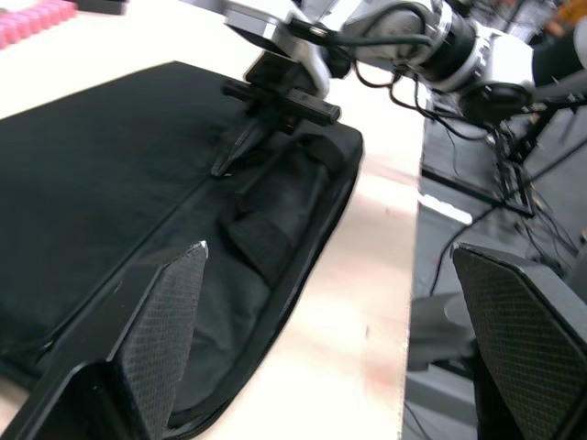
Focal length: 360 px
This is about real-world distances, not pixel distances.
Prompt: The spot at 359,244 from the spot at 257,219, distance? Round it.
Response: Best guess: 4 in.

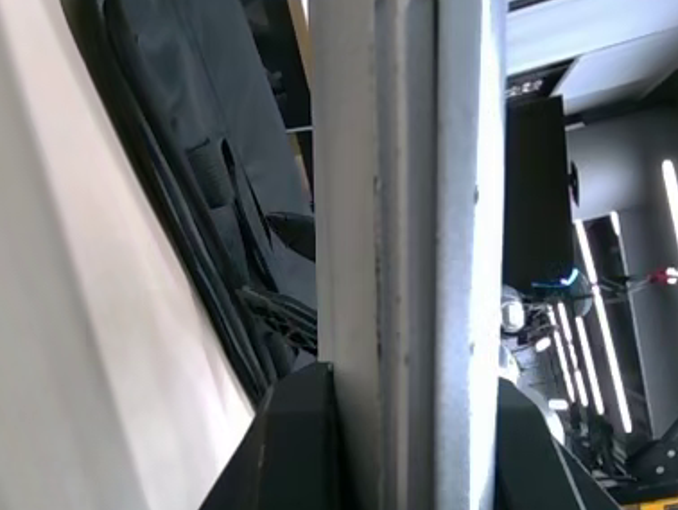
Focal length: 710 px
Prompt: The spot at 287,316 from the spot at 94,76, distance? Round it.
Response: Best guess: 6 in.

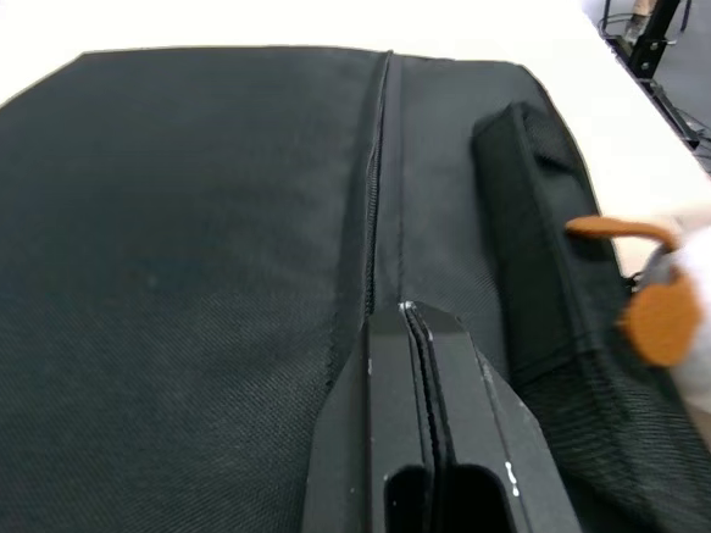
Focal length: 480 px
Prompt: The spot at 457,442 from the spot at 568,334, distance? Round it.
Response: Best guess: 3 in.

